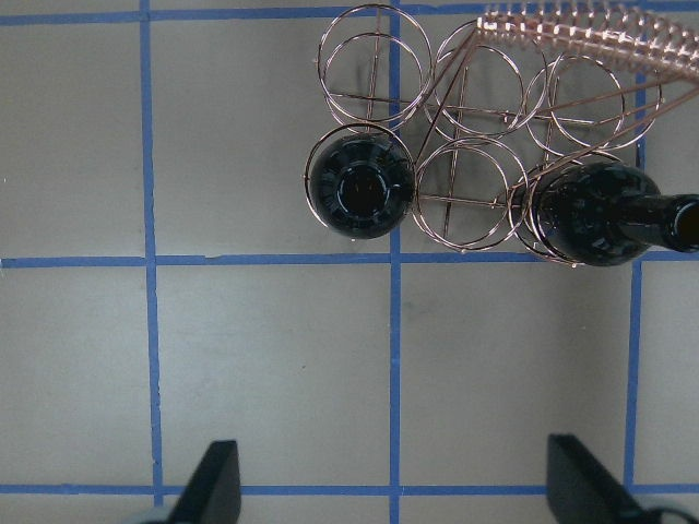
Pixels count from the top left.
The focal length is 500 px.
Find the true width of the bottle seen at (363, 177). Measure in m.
About 0.069 m.
